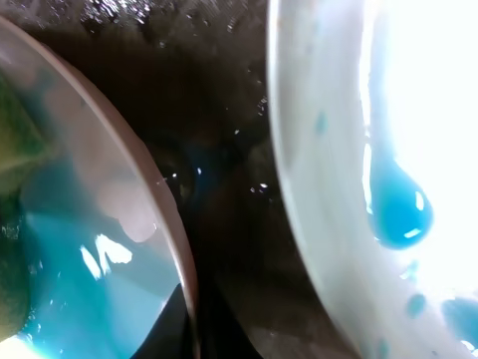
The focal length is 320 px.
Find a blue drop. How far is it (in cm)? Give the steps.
Pixel: (397, 204)
Endpoints: (380, 153), (411, 244)
Apparent size = sqrt((411 - 380)^2 + (244 - 153)^2) = 96 px
Physical size ≈ 2.0 cm
Depth = focal length * physical size / apparent size = 320 * 2.0 / 96 = 6.7 cm
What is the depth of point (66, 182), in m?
0.105
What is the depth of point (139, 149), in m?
0.093
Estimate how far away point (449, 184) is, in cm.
6.3
